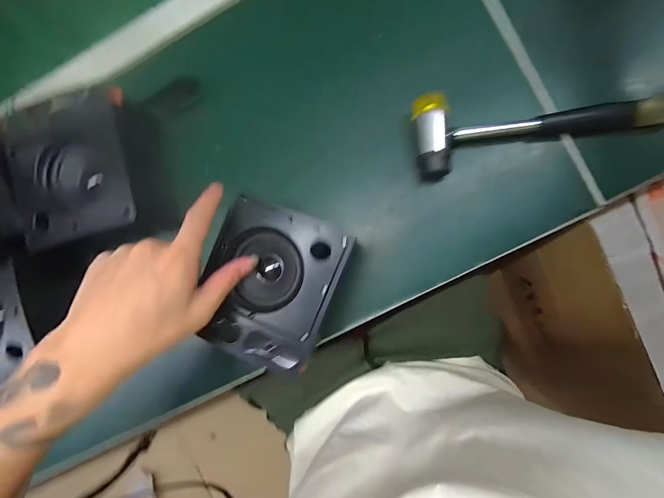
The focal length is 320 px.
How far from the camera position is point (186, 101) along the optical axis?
1.246ft

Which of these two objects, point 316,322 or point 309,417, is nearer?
point 316,322

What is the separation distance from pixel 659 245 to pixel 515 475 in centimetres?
58.8

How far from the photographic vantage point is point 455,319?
522mm

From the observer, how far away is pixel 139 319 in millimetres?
225

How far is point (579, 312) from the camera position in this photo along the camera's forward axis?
50.5cm

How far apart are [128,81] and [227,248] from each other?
211 millimetres

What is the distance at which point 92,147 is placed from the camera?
0.336 meters

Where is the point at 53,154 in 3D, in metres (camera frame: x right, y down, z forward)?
(-0.276, -0.093, 0.334)

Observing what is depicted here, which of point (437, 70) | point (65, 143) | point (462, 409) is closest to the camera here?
point (65, 143)

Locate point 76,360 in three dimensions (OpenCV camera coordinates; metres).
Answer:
(-0.165, 0.073, 0.212)

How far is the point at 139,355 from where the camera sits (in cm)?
22.9

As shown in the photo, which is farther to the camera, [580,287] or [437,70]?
[580,287]

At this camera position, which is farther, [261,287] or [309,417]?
[309,417]

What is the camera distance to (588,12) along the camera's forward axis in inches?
14.88

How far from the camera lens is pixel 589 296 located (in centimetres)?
47.9

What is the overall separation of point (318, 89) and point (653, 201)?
0.627m

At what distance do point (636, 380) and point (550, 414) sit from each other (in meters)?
0.275

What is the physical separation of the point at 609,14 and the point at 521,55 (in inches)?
5.84

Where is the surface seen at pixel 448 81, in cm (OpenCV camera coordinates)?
(15.7, -22.3, 42.6)

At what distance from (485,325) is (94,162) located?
0.555 m

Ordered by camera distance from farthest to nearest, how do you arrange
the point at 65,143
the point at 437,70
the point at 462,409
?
the point at 437,70, the point at 462,409, the point at 65,143

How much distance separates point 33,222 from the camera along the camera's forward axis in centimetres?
32.8
